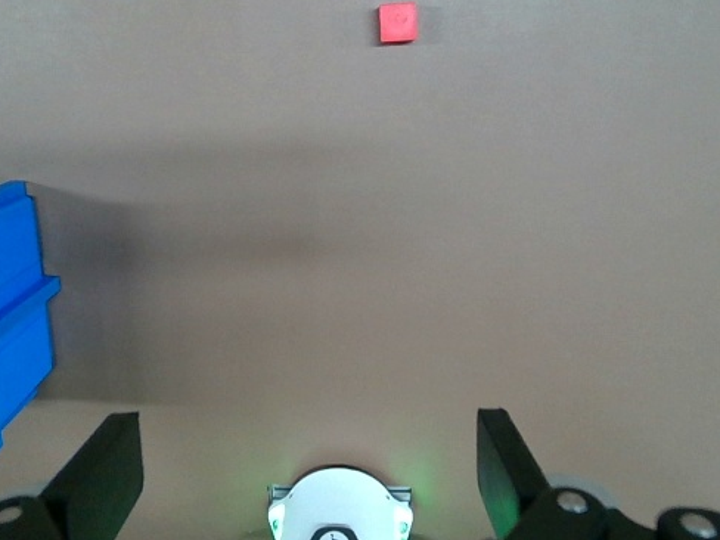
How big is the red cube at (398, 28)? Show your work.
True size: about 3.7 cm
Edges: (398, 3), (398, 43)
Size in the image = 43 - 3 = 40 px
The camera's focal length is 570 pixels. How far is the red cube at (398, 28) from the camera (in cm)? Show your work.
Depth = focal length * true size / size in the image = 570 * 3.7 / 40 = 52.7 cm
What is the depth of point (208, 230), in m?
0.651
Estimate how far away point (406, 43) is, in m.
0.582
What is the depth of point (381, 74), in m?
0.592
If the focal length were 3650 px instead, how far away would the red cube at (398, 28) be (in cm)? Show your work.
Depth = focal length * true size / size in the image = 3650 * 3.7 / 40 = 337.6 cm
